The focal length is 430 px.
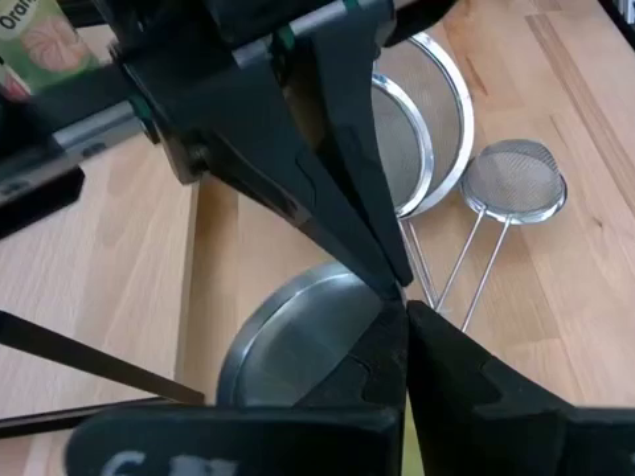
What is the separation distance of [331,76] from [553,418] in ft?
0.331

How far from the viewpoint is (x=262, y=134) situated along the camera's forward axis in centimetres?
11.3

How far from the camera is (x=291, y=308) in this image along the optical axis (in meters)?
0.121

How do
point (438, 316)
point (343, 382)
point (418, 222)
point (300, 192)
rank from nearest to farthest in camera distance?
point (343, 382)
point (438, 316)
point (300, 192)
point (418, 222)

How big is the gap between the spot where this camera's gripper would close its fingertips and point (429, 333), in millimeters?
25

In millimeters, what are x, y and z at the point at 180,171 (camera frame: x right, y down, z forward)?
(-40, -20, 133)

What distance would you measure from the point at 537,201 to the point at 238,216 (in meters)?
0.246

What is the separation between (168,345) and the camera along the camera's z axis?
0.286 m

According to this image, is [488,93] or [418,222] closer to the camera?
[418,222]

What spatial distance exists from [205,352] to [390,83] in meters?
0.253

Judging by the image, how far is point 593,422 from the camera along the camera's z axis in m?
0.032

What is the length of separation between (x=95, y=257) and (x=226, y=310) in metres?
0.101

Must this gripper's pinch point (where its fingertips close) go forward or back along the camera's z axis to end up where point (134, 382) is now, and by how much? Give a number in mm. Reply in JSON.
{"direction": "forward", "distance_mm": 120}

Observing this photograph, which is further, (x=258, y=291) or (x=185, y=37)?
(x=258, y=291)

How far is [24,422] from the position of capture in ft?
0.922

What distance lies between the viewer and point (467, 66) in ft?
1.447

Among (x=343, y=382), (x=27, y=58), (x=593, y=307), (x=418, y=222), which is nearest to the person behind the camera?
(x=343, y=382)

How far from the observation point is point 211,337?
0.331m

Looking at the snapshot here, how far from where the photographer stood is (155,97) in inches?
4.10

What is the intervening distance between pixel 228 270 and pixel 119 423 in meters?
0.327

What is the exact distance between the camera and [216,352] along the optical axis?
0.325 m

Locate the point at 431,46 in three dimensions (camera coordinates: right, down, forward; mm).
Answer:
(98, -163, 358)

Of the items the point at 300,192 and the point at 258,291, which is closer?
the point at 300,192

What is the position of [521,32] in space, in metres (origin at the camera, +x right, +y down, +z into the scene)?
(0.229, -0.231, 0.458)

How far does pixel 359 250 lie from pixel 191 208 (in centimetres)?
24.5

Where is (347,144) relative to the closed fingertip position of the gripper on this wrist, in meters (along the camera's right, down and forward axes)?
(-0.013, -0.047, 0.015)

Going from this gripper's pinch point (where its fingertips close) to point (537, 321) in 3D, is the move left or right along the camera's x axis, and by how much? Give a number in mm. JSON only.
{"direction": "right", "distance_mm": 139}
